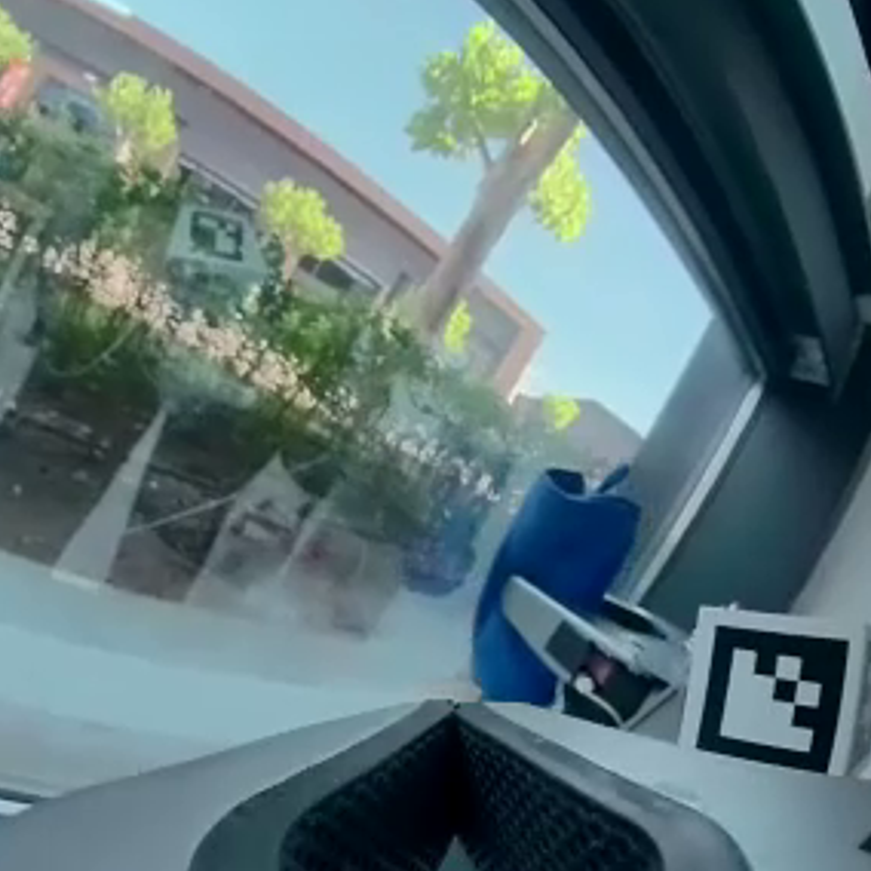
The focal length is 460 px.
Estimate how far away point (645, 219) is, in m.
0.315
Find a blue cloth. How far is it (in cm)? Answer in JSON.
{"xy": [571, 538], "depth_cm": 25.0}
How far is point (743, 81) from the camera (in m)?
0.173
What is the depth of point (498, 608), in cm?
26.8
